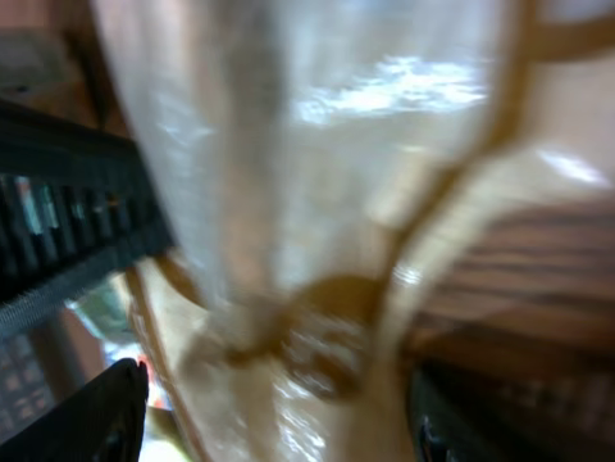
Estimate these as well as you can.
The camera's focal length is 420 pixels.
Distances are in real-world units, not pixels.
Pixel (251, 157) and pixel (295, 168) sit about 1.4cm from each other.
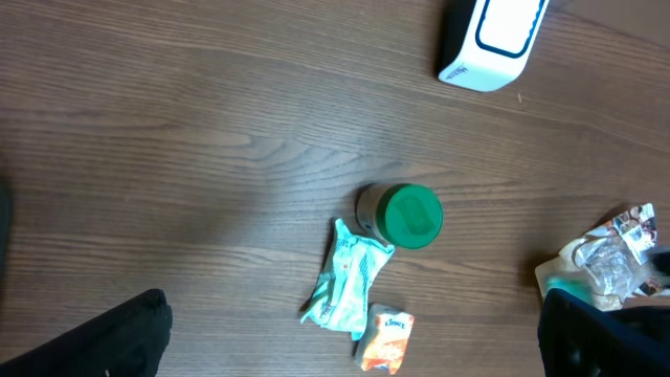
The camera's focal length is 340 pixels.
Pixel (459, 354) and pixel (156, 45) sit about 52.5cm from each other.
